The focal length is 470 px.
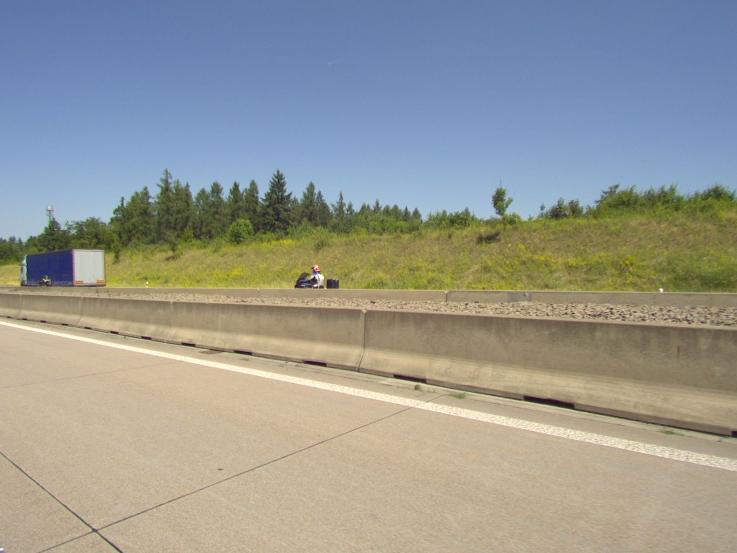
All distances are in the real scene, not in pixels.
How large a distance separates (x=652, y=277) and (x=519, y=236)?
32.9 ft

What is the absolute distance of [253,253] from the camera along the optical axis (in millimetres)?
53626

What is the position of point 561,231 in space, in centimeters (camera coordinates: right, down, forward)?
(1305, -300, 3334)

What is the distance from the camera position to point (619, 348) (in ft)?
18.1

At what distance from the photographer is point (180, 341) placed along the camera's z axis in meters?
10.8

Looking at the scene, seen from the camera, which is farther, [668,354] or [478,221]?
[478,221]

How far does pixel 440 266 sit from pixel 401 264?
3746 millimetres

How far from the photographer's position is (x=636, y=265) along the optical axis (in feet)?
89.6

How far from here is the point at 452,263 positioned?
35.1 metres

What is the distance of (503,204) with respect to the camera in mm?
34843

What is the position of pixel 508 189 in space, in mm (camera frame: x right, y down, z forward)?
(9900, -6055, 34387)

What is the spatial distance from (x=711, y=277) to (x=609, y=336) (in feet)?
77.1

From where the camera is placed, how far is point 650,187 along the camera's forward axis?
2016 inches

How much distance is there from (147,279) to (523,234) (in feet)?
156

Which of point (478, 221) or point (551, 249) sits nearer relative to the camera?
point (551, 249)

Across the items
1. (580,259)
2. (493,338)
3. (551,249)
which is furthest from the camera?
(551,249)

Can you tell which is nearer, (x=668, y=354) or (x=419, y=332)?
(x=668, y=354)

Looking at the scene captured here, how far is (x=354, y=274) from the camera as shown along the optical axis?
38946 millimetres

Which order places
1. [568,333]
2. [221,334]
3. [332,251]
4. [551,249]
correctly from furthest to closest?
[332,251] → [551,249] → [221,334] → [568,333]

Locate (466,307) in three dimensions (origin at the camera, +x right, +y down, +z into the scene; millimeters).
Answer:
(1676, 526, 8274)

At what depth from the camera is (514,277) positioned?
30.8 m

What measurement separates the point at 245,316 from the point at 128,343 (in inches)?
155

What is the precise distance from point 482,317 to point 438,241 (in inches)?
1290
